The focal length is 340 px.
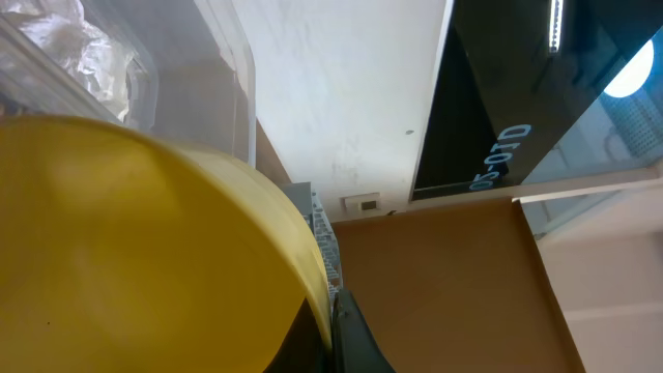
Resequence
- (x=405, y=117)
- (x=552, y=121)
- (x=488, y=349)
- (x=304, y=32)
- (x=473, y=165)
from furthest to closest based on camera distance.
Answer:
(x=488, y=349), (x=473, y=165), (x=552, y=121), (x=405, y=117), (x=304, y=32)

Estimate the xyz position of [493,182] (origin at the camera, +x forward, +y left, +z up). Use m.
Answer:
(1.194, -0.572, 0.017)

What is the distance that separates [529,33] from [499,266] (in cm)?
95.6

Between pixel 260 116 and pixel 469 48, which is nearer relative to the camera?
pixel 469 48

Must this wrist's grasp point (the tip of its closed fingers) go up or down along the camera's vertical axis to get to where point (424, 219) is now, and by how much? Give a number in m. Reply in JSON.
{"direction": "down", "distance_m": 0.094}

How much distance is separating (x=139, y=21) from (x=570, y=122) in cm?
98.9

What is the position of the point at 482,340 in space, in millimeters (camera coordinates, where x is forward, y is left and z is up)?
(1214, -542, -555)

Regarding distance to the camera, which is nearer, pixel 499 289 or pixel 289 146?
pixel 289 146

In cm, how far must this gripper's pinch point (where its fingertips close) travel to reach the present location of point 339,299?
1.3

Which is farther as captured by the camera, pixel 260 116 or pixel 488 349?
pixel 488 349

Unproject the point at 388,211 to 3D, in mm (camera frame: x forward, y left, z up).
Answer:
(1326, -220, -95)

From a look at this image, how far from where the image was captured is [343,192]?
110.3 centimetres

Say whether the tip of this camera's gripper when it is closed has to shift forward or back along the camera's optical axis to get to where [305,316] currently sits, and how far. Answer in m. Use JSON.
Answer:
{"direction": "back", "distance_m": 0.020}

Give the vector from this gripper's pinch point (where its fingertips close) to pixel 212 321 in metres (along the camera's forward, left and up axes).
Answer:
(0.043, 0.049, -0.022)

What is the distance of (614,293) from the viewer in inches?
54.22

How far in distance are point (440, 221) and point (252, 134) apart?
47.58 inches

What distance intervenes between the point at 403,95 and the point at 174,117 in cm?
51.8

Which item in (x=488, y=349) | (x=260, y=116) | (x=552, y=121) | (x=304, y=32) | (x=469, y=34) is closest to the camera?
(x=304, y=32)

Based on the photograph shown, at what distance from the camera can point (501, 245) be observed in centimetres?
132.0

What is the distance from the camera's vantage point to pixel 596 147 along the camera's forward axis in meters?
1.01

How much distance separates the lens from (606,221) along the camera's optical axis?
4.508 feet

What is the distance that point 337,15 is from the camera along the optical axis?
0.51 m

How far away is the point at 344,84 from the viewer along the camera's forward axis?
0.65 metres

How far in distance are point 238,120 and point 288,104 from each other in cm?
42.5

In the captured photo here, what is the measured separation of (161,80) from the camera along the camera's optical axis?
1.008 ft

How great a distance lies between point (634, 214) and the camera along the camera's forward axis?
4.385ft

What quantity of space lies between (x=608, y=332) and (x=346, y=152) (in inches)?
52.79
